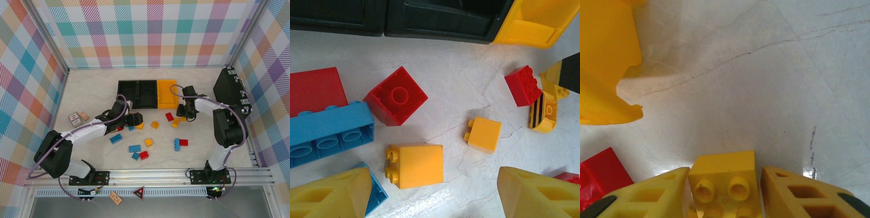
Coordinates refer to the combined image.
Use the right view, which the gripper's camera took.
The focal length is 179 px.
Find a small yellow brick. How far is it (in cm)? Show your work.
Location: (725, 174)
Opposite edges: (692, 190), (757, 184)
Apparent size = sqrt((757 - 692)^2 + (190 - 184)^2) = 65 px
True size: about 2.9 cm
Distance = focal length * true size / apparent size = 179 * 2.9 / 65 = 8.0 cm
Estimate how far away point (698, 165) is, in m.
0.088
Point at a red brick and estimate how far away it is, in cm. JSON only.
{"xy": [601, 174], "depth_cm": 9.8}
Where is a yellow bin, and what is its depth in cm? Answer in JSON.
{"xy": [602, 59], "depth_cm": 6.4}
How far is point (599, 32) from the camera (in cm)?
6.2
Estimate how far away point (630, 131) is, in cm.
10.6
